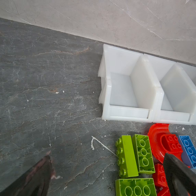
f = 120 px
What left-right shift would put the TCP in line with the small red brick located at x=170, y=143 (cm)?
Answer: Right: 14.0 centimeters.
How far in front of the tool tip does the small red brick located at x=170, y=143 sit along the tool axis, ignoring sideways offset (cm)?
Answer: ~12.6 centimeters.
